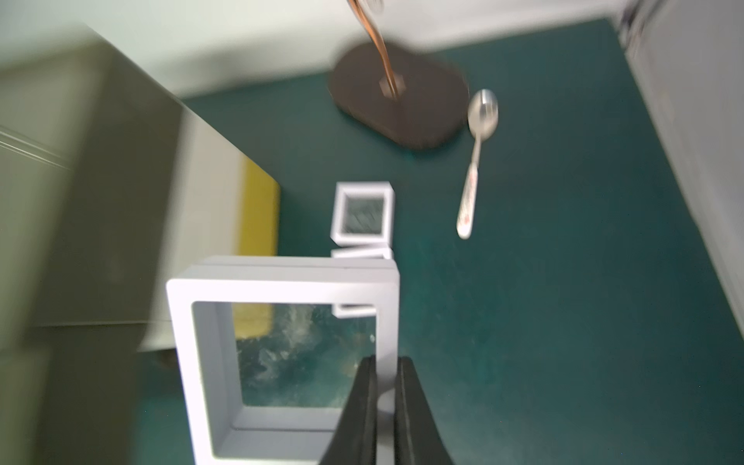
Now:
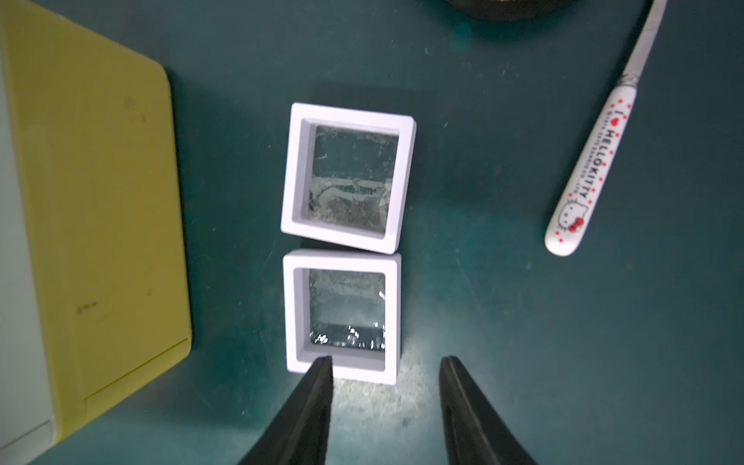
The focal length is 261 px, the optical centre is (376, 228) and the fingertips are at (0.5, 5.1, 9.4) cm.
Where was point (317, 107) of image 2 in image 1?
[349, 186]
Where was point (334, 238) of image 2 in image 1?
[359, 238]
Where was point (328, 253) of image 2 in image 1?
[355, 248]
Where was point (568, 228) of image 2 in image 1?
[463, 221]
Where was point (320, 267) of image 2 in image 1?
[350, 255]
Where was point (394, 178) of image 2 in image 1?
[385, 211]
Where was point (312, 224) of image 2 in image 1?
[348, 235]
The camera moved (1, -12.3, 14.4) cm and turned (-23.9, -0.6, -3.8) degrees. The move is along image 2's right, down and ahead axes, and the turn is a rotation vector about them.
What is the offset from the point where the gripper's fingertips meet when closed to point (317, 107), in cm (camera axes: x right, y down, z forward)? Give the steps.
Match in image 1: (349, 186)
Lens distortion: small
Without the rotation = (349, 186) rotated by (23.9, 0.6, 3.8) degrees = (355, 56)
Disparity in y = 56 − 107 = -51 px
Pixels from centre = 56 − 228 = -172 px
Depth = (focal length × move down − pixels from centre × move ahead) ÷ disparity = (261 × (-12.3) − (-172) × 14.4) ÷ (-51) = (-3210.3 − (-2476.8)) ÷ (-51) = -733.5 ÷ (-51) = 14.4 cm
Right of the camera ≈ -3.2 cm
Down from the camera ≈ -6.2 cm
Offset = (right, down, depth) − fingertips = (-3.2, -6.2, 14.4) − (0.5, 5.1, 9.4) = (-3.7, -11.3, 5.0) cm
Between the fingers? no
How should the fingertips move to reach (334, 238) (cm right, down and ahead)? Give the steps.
Match in image 1: (359, 238)
Lens distortion: small
Without the rotation = (359, 238) rotated by (23.9, 0.6, 3.8) degrees = (364, 123)
Disparity in y = 123 − 238 = -115 px
Pixels from centre = 123 − 228 = -105 px
Depth = (focal length × move down − pixels from centre × move ahead) ÷ disparity = (261 × (-12.3) − (-105) × 14.4) ÷ (-115) = (-3210.3 − (-1512)) ÷ (-115) = -1698.3 ÷ (-115) = 14.8 cm
Right of the camera = (x − centre x) × depth ÷ focal length = (334 − 376) × 14.8 ÷ 261 = -2.4 cm
Down from the camera = (y − centre y) × depth ÷ focal length = (238 − 228) × 14.8 ÷ 261 = 0.6 cm
Offset = (right, down, depth) − fingertips = (-2.4, 0.6, 14.8) − (0.5, 5.1, 9.4) = (-2.9, -4.5, 5.4) cm
Between the fingers? no
